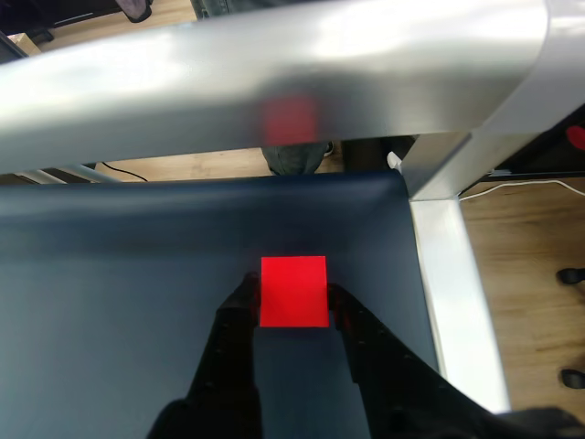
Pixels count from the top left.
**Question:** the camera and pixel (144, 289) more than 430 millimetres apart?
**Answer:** nope

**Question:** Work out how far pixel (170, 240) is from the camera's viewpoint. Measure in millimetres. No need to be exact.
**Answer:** 186 millimetres

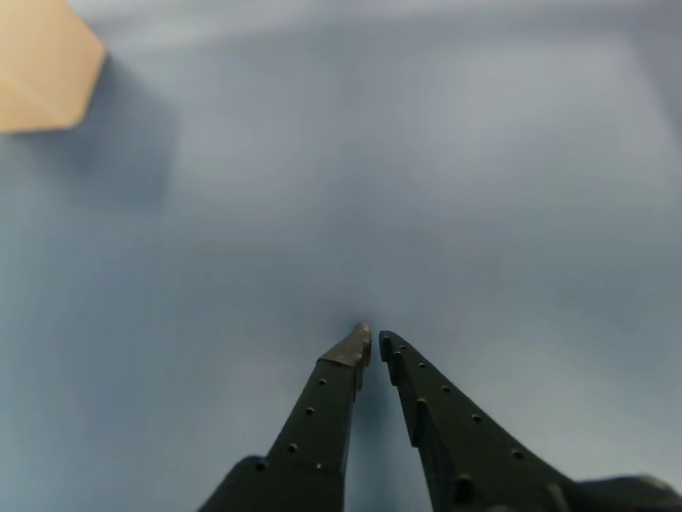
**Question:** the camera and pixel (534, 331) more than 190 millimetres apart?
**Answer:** nope

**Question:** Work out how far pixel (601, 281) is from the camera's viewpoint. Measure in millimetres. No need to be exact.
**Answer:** 121 millimetres

